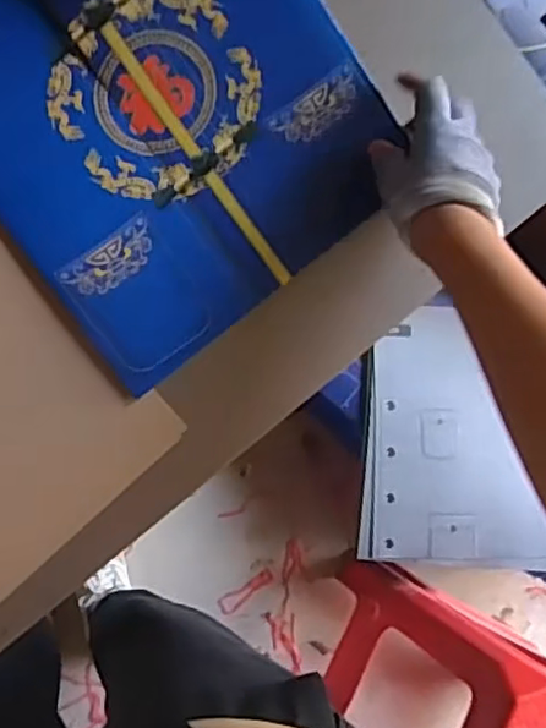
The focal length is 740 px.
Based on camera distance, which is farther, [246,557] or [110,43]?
[246,557]

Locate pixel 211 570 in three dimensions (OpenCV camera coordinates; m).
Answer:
(-0.108, 0.349, 1.248)

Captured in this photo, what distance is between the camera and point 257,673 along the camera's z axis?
1.760 feet

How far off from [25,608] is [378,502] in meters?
0.724

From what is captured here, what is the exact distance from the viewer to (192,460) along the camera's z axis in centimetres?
52.9

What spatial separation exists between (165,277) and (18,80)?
171 mm

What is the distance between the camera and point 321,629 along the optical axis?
4.189ft

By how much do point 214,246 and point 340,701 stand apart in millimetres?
808

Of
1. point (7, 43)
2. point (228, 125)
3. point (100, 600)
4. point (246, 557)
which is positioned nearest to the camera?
point (7, 43)

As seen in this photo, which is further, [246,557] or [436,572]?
[436,572]

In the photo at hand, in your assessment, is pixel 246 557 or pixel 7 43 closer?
pixel 7 43

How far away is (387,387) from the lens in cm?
114.2

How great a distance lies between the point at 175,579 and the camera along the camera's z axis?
48.21 inches

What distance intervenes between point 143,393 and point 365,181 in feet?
0.751

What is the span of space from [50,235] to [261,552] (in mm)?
881

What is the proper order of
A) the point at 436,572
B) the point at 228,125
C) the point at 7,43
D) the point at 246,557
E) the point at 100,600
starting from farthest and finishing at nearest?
the point at 436,572 → the point at 246,557 → the point at 100,600 → the point at 228,125 → the point at 7,43

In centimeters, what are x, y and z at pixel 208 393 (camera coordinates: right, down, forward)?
(-4.7, 2.1, 52.8)

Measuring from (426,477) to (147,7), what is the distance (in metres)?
0.828

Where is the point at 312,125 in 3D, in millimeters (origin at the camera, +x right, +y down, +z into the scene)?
(28, -178, 557)

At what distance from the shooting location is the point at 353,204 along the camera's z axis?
566mm

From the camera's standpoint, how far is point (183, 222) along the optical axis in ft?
1.749

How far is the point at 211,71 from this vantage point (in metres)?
0.534

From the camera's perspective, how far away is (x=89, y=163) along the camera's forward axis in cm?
51.0
